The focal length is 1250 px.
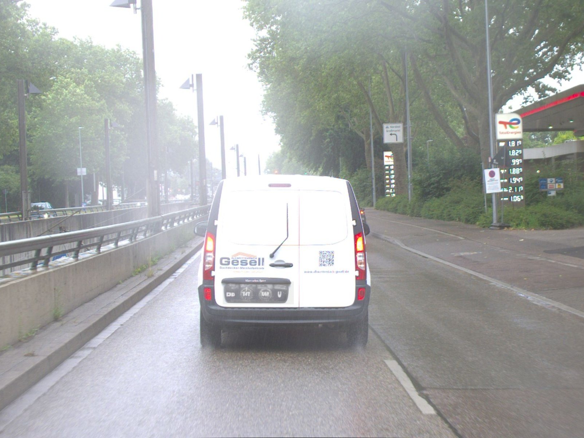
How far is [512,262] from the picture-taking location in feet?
91.3

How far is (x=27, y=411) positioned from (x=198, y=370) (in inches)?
104

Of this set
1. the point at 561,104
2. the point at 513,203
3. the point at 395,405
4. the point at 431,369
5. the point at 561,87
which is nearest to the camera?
the point at 395,405

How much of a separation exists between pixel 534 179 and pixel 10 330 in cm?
3875

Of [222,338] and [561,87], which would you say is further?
[561,87]

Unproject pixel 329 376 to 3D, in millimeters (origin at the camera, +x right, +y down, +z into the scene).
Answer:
(348, 1472, 11773)

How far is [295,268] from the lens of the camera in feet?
39.3

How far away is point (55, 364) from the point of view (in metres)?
10.9

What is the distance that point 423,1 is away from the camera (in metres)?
56.5

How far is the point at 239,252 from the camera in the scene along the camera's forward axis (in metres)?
12.0

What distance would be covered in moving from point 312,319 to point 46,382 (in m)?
2.78

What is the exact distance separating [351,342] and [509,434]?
13.1 feet

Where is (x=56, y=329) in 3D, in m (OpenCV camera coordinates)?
(-2.58, 1.20, 13.73)

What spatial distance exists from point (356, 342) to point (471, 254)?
19.9 m

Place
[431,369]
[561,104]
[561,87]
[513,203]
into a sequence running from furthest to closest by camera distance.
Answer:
[561,104] → [561,87] → [513,203] → [431,369]

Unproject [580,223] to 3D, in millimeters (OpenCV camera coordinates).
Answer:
(10187, 162, 44115)

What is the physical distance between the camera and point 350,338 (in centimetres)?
1238

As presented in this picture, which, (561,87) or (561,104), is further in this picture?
(561,104)

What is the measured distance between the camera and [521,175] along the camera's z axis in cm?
4815

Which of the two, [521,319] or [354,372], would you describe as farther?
[521,319]

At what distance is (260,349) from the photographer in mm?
12014

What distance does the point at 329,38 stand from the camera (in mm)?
62997

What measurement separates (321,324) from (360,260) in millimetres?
711
